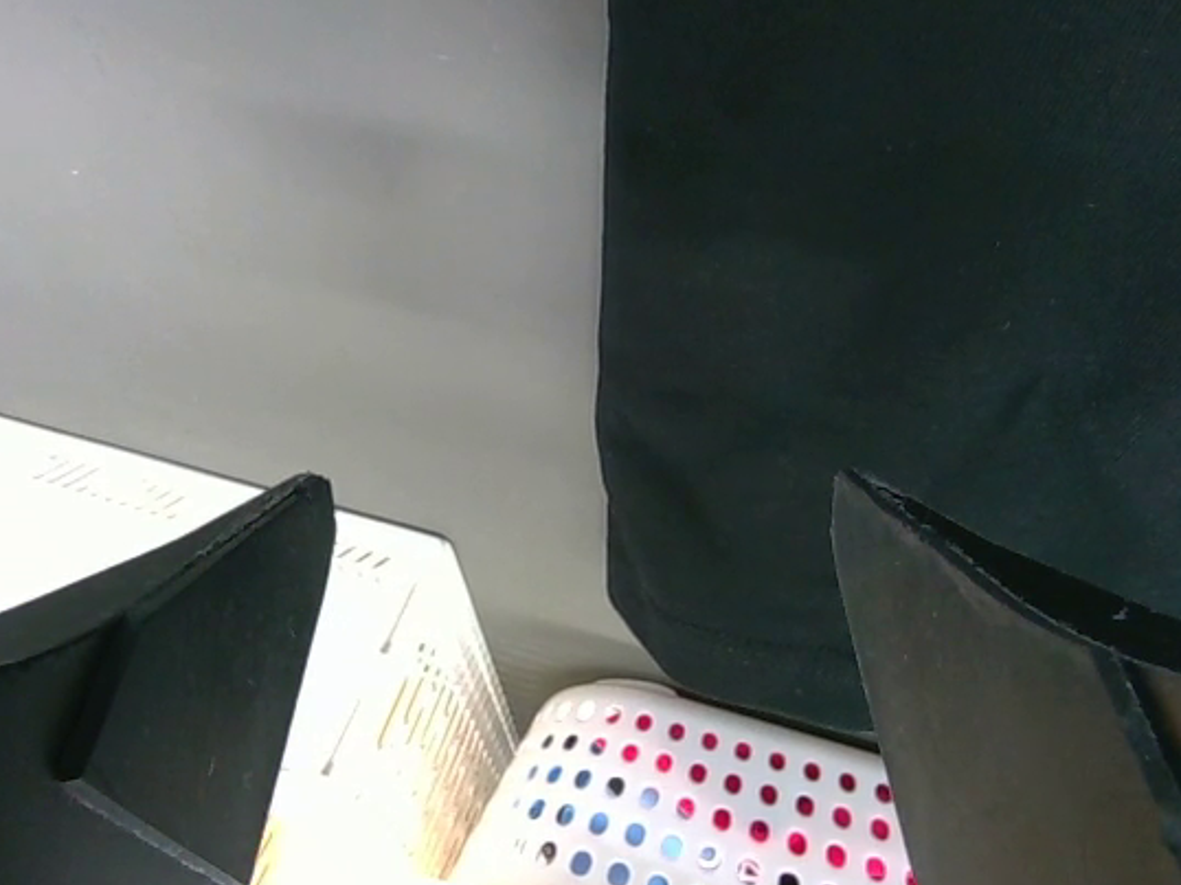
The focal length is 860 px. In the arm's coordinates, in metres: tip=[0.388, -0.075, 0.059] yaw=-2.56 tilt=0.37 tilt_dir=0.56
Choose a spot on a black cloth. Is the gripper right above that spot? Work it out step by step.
Black cloth: pixel (936, 130)
Where the gripper would land: (649, 344)
Offset right in the picture ≈ 0.040 m
Offset up in the picture ≈ 0.057 m
Picture right, in the arm's axes = (cos(yaw), sin(yaw)) = (cos(-2.56), sin(-2.56)) = (-0.836, -0.549)
Picture up, in the arm's axes = (-sin(yaw), cos(yaw)) = (0.549, -0.836)
Move = offset right × picture right + offset up × picture up = 0.040 × (-0.836, -0.549) + 0.057 × (0.549, -0.836) = (-0.002, -0.070) m
New position = tip + move = (0.388, -0.075) + (-0.002, -0.070) = (0.386, -0.145) m
Distance to move = √((-0.002)² + (-0.070)²) = 0.070 m
Lined up (within 0.02 m)? 0.070 ≥ 0.02, so no
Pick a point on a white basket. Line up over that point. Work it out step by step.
White basket: pixel (642, 798)
Where the gripper would land: (649, 344)
Offset right in the picture ≈ 0.019 m
Offset up in the picture ≈ -0.160 m
Picture right, in the arm's axes = (cos(yaw), sin(yaw)) = (cos(-2.56), sin(-2.56)) = (-0.836, -0.549)
Picture up, in the arm's axes = (-sin(yaw), cos(yaw)) = (0.549, -0.836)
Move = offset right × picture right + offset up × picture up = 0.019 × (-0.836, -0.549) + (-0.160) × (0.549, -0.836) = (-0.104, 0.123) m
New position = tip + move = (0.388, -0.075) + (-0.104, 0.123) = (0.284, 0.048) m
Distance to move = √((-0.104)² + 0.123²) = 0.161 m
Already lined up (within 0.02 m)? 0.161 ≥ 0.02, so no
